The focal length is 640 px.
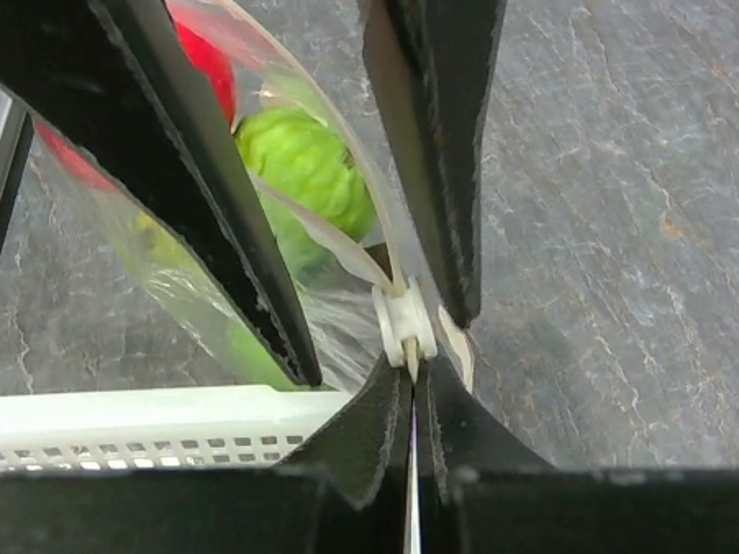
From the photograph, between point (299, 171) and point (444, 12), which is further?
point (299, 171)

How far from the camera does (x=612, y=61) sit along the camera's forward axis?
515mm

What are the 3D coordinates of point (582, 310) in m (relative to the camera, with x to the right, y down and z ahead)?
(0.137, 0.022, 0.402)

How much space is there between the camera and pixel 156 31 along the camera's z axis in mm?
79

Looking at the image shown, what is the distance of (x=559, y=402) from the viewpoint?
0.372 metres

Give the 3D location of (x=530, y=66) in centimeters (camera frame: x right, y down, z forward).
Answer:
(13.1, -17.1, 50.7)

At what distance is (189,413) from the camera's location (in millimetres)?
255

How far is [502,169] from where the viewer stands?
1.492ft

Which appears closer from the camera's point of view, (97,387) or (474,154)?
(474,154)

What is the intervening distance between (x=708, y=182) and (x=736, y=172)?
28 millimetres

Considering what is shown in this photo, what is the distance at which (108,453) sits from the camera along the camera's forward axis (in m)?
0.263

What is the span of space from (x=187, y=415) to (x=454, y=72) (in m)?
0.205

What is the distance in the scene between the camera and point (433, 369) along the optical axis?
0.401 feet

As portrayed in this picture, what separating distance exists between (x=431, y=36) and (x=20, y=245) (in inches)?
15.61

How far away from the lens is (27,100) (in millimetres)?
73

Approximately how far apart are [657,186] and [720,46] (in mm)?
183

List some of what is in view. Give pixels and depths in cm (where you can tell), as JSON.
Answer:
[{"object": "red toy fruit", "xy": [207, 63]}, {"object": "zipper", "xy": [400, 320], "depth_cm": 12.5}]

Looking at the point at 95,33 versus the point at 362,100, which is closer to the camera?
the point at 95,33
